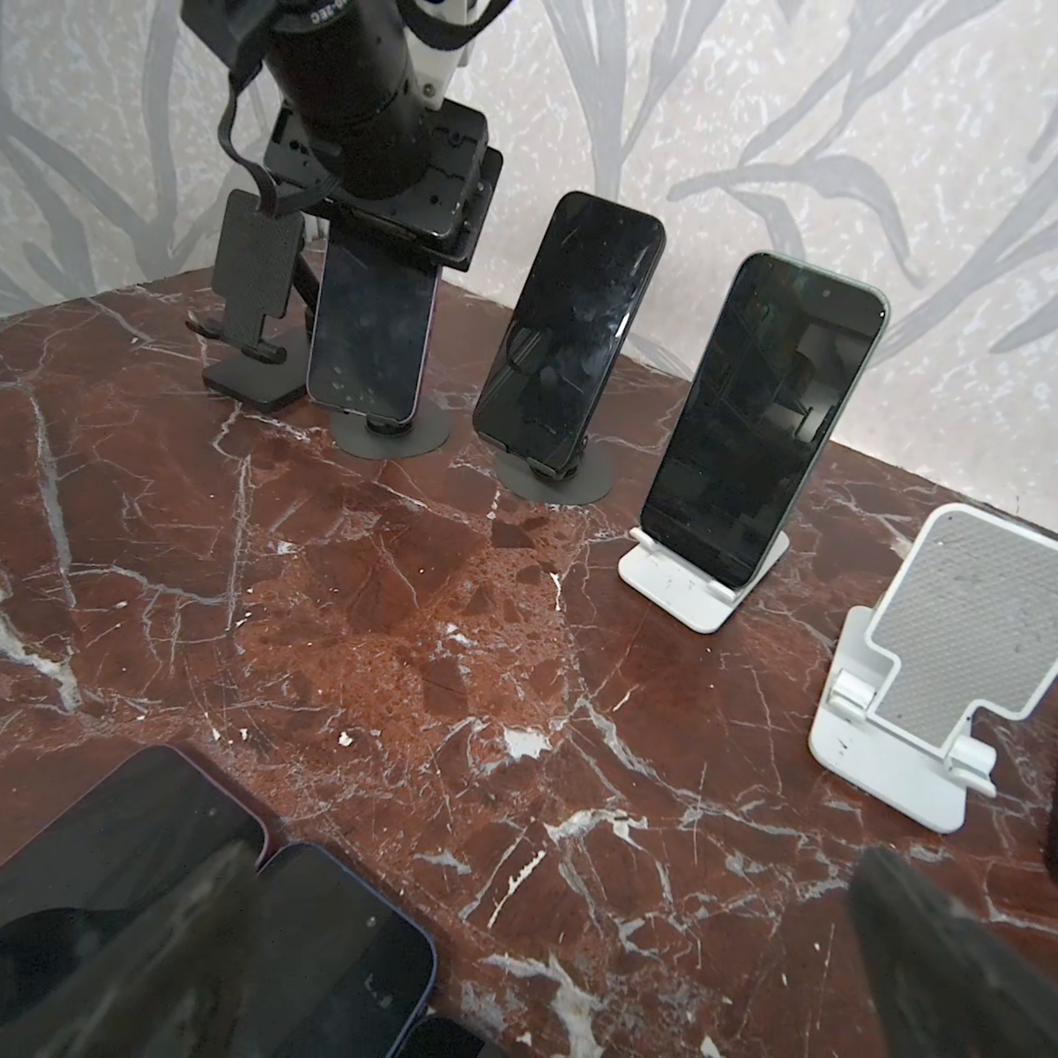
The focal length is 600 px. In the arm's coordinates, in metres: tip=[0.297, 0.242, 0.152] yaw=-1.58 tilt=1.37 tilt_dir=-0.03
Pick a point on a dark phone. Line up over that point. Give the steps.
Dark phone: pixel (378, 288)
Going straight down, the gripper lands: below the picture
Error right in the picture ~ -0.106 m
Error up in the picture ~ 0.327 m
Picture right, in the arm's axes = (cos(yaw), sin(yaw)) = (cos(-1.58), sin(-1.58)) = (-0.009, -1.000)
Picture up, in the arm's axes = (-sin(yaw), cos(yaw)) = (1.000, -0.009)
Move = error right * picture right + error up * picture up = -0.106 * (-0.009, -1.000) + 0.327 * (1.000, -0.009) = (0.328, 0.103) m
Target = tip + move = (0.297, 0.242) + (0.328, 0.103) = (0.625, 0.345) m
Length of the move = sqrt(0.328**2 + 0.103**2) = 0.344 m
Lined up already (within 0.02 m)? 0.344 >= 0.02, so no
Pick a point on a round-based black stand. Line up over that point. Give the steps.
Round-based black stand: pixel (367, 443)
Going straight down, the gripper lands: below the picture
Error right in the picture ~ -0.120 m
Error up in the picture ~ 0.319 m
Picture right, in the arm's axes = (cos(yaw), sin(yaw)) = (cos(-1.58), sin(-1.58)) = (-0.009, -1.000)
Picture up, in the arm's axes = (-sin(yaw), cos(yaw)) = (1.000, -0.009)
Move = error right * picture right + error up * picture up = -0.120 * (-0.009, -1.000) + 0.319 * (1.000, -0.009) = (0.320, 0.117) m
Target = tip + move = (0.297, 0.242) + (0.320, 0.117) = (0.617, 0.359) m
Length of the move = sqrt(0.320**2 + 0.117**2) = 0.341 m
Lined up already (within 0.02 m)? 0.341 >= 0.02, so no
